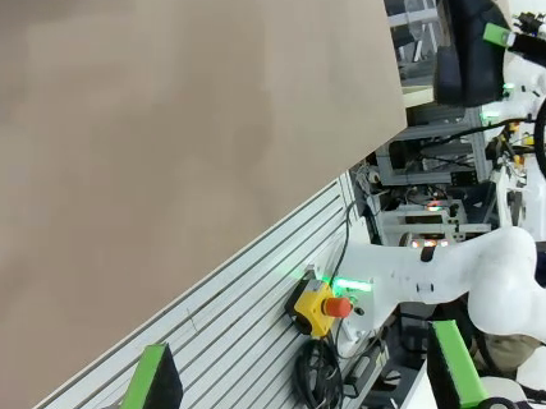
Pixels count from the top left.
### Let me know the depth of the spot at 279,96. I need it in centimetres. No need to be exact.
Somewhere near 60 centimetres.

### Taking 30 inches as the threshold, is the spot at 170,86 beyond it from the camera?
No

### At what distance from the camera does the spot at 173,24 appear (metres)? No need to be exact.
Around 0.45 metres.

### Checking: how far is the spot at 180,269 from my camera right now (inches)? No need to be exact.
Approximately 18 inches.

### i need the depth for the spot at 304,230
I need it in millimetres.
It's 883 millimetres away.

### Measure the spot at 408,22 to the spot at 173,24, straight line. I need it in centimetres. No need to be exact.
Estimated: 232 centimetres.

